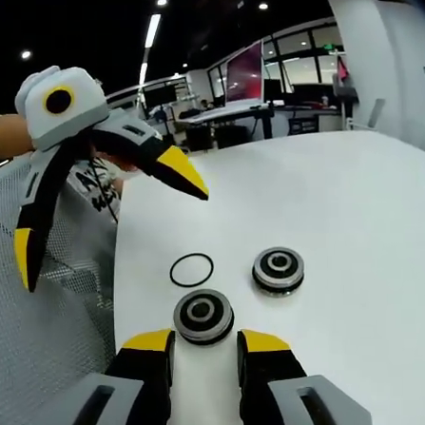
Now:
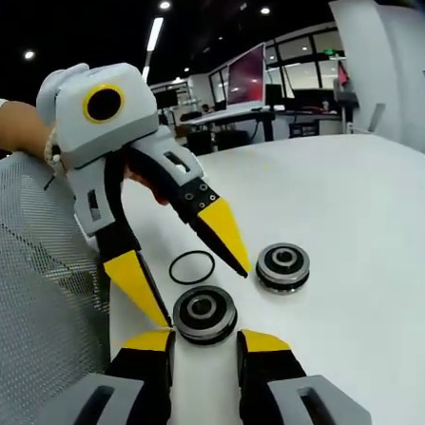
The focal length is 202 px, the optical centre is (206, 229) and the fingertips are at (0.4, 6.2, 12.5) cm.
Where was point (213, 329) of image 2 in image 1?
[212, 330]
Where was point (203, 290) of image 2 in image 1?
[202, 294]
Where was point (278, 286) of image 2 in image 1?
[273, 290]
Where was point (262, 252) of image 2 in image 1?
[258, 257]
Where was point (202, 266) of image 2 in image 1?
[202, 269]
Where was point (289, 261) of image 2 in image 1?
[284, 266]
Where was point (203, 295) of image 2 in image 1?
[202, 298]
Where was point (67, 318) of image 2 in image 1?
[71, 319]
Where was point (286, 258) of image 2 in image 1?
[281, 262]
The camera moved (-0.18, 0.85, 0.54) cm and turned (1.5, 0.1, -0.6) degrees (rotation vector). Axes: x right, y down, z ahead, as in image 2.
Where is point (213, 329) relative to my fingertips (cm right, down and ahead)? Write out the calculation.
Match in image 1: (212, 330)
Lens distortion: too large to triangulate
Depth by eye ≈ 11.2 cm
Right of the camera ≈ 0.5 cm
Down from the camera ≈ 6.0 cm
Offset = (right, down, depth) - fingertips = (0.5, 6.0, 11.2) - (0.4, 6.2, 12.5) = (0.1, -0.2, -1.3) cm
Would the fingertips close on that exact spot? yes
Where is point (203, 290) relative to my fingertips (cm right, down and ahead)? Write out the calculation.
Match in image 1: (202, 294)
Lens distortion: small
Without the rotation = (202, 294) rotated by (-1.5, -0.1, 0.6) degrees = (201, 300)
Parallax in y = 300 - 290 = 10 px
Pixels from centre = 300 - 229 = 71 px
Depth = (focal length × move down - pixels from centre × move ahead) / parallax = (202 × 0.85 - 71 × 0.54) / 10 = (171.7 - 38.34) / 10 = 133.36 / 10 = 13.3 cm
Right of the camera ≈ -0.2 cm
Down from the camera ≈ 4.2 cm
Offset = (right, down, depth) - fingertips = (-0.2, 4.2, 13.3) - (0.4, 6.2, 12.5) = (-0.6, -2.0, 0.8) cm
Would the fingertips close on that exact spot? no
